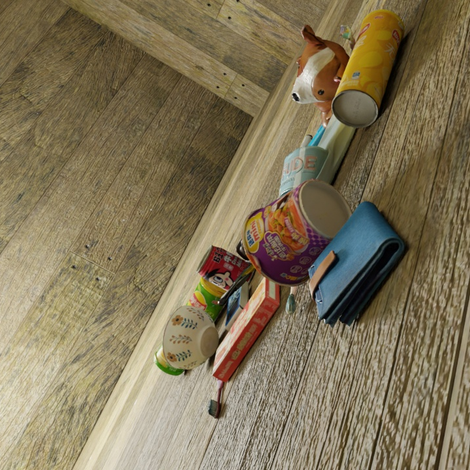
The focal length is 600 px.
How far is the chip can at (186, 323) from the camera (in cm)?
122.3
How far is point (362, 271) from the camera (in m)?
0.57
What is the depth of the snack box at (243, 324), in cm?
87.6
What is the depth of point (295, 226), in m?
0.66
